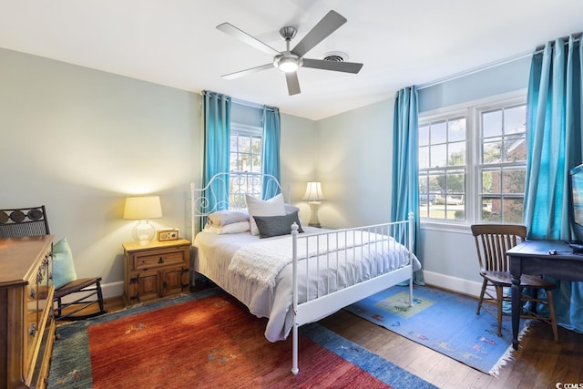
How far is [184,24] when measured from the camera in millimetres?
2197

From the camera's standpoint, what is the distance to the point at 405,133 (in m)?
3.54

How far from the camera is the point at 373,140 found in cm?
412

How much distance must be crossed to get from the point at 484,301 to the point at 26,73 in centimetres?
529

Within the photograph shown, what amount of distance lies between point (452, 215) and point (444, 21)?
2188 millimetres

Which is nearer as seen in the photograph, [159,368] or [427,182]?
[159,368]

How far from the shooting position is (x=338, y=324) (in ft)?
8.21

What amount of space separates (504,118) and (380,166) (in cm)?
153

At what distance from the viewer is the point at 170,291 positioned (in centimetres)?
311

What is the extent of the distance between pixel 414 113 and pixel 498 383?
2.89m

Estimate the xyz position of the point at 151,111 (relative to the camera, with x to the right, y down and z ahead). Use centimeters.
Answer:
(-175, -104, 336)

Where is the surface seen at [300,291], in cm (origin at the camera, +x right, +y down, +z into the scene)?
(6, 69, 191)

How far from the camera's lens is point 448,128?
3398 mm

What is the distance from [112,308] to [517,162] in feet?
15.1

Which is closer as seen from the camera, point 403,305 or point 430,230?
point 403,305

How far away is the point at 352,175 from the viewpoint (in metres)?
4.43

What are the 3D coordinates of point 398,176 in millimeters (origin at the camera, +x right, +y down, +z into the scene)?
(1455, -248, 3654)

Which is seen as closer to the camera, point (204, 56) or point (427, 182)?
point (204, 56)

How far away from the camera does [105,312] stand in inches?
106

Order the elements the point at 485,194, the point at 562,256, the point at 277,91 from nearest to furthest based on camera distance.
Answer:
the point at 562,256, the point at 485,194, the point at 277,91

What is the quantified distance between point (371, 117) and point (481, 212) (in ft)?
6.49

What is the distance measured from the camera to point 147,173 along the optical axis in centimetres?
333

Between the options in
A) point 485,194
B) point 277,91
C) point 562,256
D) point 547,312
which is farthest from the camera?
point 277,91
